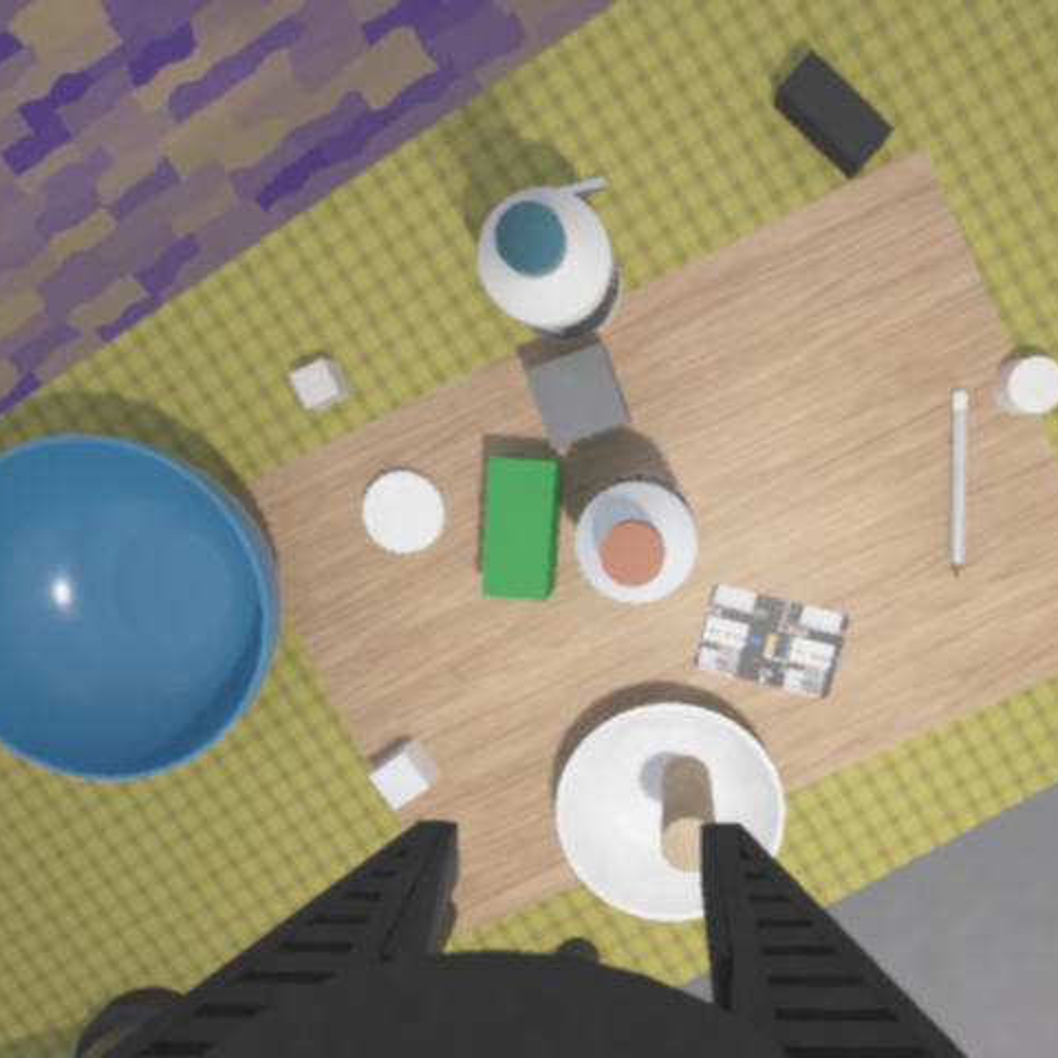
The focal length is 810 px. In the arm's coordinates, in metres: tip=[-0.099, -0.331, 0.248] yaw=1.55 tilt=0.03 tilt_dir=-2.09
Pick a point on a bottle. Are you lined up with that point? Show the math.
Bottle: pixel (638, 538)
Where the gripper would land: (641, 563)
Gap right in the picture ≈ -0.001 m
Gap up in the picture ≈ 0.011 m
Picture right, in the arm's axes = (cos(yaw), sin(yaw)) = (cos(1.55), sin(1.55)) = (0.021, 1.000)
Picture up, in the arm's axes = (-sin(yaw), cos(yaw)) = (-1.000, 0.021)
Move = gap right * picture right + gap up * picture up = -0.001 * (0.021, 1.000) + 0.011 * (-1.000, 0.021) = (-0.011, -0.001) m
Goal = tip + move = (-0.099, -0.331) + (-0.011, -0.001) = (-0.110, -0.332) m
Distance to move = sqrt((-0.011)^2 + (-0.001)^2) = 0.011 m
Lined up (within 0.02 m)? 0.011 < 0.02, so yes
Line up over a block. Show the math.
Block: pixel (523, 527)
Where the gripper would land: (641, 563)
Gap right in the picture ≈ -0.069 m
Gap up in the picture ≈ 0.005 m
Picture right, in the arm's axes = (cos(yaw), sin(yaw)) = (cos(1.55), sin(1.55)) = (0.021, 1.000)
Picture up, in the arm's axes = (-sin(yaw), cos(yaw)) = (-1.000, 0.021)
Move = gap right * picture right + gap up * picture up = -0.069 * (0.021, 1.000) + 0.005 * (-1.000, 0.021) = (-0.006, -0.069) m
Goal = tip + move = (-0.099, -0.331) + (-0.006, -0.069) = (-0.105, -0.400) m
Distance to move = sqrt((-0.006)^2 + (-0.069)^2) = 0.069 m
Lined up to begin with (within 0.02 m)? 0.069 >= 0.02, so no
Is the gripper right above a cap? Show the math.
Cap: pixel (406, 512)
Where the gripper would land: (641, 563)
Gap right in the picture ≈ -0.143 m
Gap up in the picture ≈ 0.010 m
Picture right, in the arm's axes = (cos(yaw), sin(yaw)) = (cos(1.55), sin(1.55)) = (0.021, 1.000)
Picture up, in the arm's axes = (-sin(yaw), cos(yaw)) = (-1.000, 0.021)
Move = gap right * picture right + gap up * picture up = -0.143 * (0.021, 1.000) + 0.010 * (-1.000, 0.021) = (-0.013, -0.143) m
Goal = tip + move = (-0.099, -0.331) + (-0.013, -0.143) = (-0.112, -0.474) m
Distance to move = sqrt((-0.013)^2 + (-0.143)^2) = 0.144 m
Lined up (within 0.02 m)? 0.144 >= 0.02, so no
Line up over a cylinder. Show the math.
Cylinder: pixel (684, 812)
Where the gripper would land: (641, 563)
Gap right in the picture ≈ 0.022 m
Gap up in the picture ≈ -0.142 m
Picture right, in the arm's axes = (cos(yaw), sin(yaw)) = (cos(1.55), sin(1.55)) = (0.021, 1.000)
Picture up, in the arm's axes = (-sin(yaw), cos(yaw)) = (-1.000, 0.021)
Move = gap right * picture right + gap up * picture up = 0.022 * (0.021, 1.000) + (-0.142) * (-1.000, 0.021) = (0.142, 0.019) m
Goal = tip + move = (-0.099, -0.331) + (0.142, 0.019) = (0.043, -0.312) m
Distance to move = sqrt(0.142^2 + 0.019^2) = 0.143 m
Lined up to begin with (within 0.02 m)? 0.143 >= 0.02, so no
